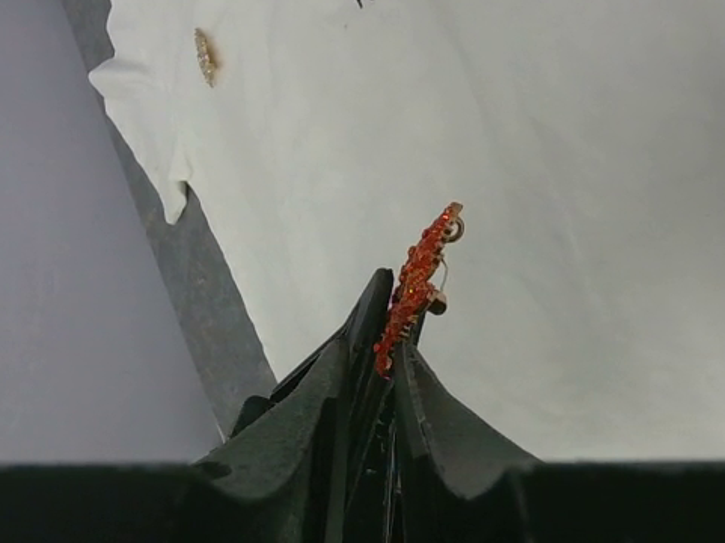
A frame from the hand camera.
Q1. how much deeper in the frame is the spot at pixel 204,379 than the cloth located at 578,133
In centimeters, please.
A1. Looks like 52.0 cm.

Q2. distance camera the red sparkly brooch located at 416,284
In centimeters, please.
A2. The red sparkly brooch located at 416,284 sits about 14.8 cm away.

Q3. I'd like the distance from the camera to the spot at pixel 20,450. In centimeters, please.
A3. Maybe 72.6 cm.

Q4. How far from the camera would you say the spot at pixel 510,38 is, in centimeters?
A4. It's roughly 26.7 cm from the lens.

